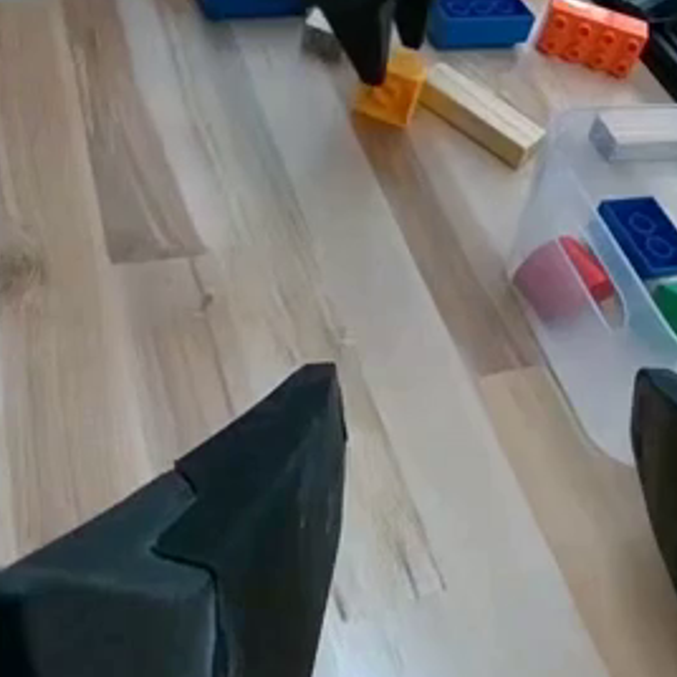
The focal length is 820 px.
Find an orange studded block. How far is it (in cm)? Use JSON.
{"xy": [387, 102], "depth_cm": 43.9}
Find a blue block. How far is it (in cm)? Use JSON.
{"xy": [663, 256], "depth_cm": 39.1}
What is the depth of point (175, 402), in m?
0.303
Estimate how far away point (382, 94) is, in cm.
43.5
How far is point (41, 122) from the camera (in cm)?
37.9
